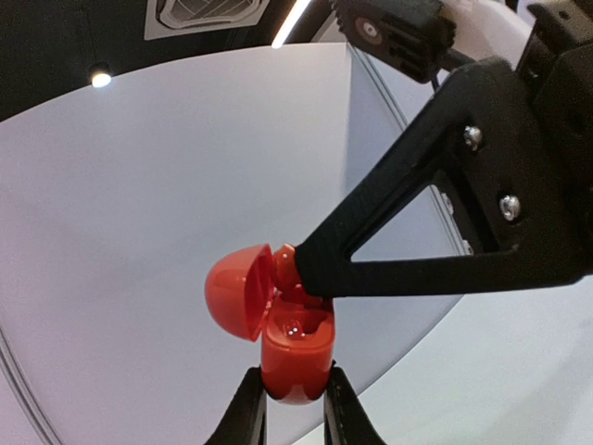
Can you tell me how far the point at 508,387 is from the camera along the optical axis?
0.427 metres

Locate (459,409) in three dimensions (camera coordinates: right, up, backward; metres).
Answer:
(0.305, -0.353, -0.456)

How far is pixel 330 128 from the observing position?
830 mm

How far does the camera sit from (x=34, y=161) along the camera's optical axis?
1.635ft

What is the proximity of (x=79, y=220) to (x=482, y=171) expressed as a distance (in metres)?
0.654

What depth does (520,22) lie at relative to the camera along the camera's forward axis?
0.075 meters

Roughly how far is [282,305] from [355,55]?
1.065 m

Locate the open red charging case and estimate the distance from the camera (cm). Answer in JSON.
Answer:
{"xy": [295, 357], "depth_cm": 7.5}

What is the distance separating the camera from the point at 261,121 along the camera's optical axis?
0.745 metres

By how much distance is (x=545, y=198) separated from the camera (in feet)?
0.197

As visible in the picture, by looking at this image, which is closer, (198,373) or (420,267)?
(420,267)

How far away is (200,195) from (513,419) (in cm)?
72.7

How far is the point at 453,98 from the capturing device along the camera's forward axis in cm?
7.3

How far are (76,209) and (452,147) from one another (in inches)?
25.67

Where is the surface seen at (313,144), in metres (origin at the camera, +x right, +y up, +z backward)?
(0.050, 0.189, -0.794)

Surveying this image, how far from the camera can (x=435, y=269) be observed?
0.077 m

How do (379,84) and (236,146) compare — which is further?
(379,84)

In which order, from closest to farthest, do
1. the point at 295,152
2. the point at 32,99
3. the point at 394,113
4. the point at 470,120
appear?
the point at 470,120, the point at 295,152, the point at 394,113, the point at 32,99
